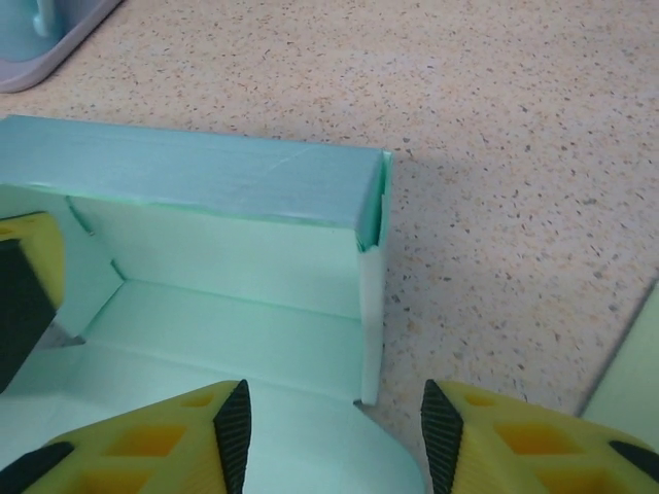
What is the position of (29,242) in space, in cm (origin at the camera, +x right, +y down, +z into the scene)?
(-10.9, -0.3, 14.4)

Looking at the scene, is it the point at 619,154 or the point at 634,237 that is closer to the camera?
the point at 634,237

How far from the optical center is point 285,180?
11.6cm

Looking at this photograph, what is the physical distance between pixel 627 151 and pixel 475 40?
0.130 meters

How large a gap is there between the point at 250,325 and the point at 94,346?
0.276ft

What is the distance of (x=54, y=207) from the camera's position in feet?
0.564

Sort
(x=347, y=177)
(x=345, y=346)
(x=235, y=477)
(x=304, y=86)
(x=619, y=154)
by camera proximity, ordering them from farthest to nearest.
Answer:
(x=304, y=86) > (x=619, y=154) > (x=345, y=346) > (x=347, y=177) > (x=235, y=477)

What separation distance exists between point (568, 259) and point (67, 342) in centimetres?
26.4

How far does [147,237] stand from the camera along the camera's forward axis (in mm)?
187

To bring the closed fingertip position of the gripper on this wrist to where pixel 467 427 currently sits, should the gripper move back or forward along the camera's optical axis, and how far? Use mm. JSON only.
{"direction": "back", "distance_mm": 26}

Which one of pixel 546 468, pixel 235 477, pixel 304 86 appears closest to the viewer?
pixel 546 468

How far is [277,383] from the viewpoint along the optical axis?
19.1 centimetres

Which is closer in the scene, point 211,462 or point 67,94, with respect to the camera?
point 211,462

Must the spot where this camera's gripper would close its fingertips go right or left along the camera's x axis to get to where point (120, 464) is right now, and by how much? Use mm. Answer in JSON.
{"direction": "left", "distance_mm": 32}

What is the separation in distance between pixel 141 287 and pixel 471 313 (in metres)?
0.176

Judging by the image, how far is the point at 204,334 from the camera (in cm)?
20.6

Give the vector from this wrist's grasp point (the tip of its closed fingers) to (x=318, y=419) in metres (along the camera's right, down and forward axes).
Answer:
(-0.007, 0.041, 0.089)

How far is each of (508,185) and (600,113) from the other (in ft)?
0.269

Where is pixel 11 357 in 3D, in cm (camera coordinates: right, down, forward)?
(-11.6, 3.9, 14.5)

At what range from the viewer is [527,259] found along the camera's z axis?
0.206 metres

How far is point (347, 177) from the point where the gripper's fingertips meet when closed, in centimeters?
6.0

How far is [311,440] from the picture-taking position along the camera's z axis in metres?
0.178

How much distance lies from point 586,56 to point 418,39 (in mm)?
114

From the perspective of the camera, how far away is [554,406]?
6.83 inches

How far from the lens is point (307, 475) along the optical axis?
6.75 inches

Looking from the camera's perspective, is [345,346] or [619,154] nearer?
[345,346]

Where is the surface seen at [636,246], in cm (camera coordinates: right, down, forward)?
(15.6, -0.2, 20.3)
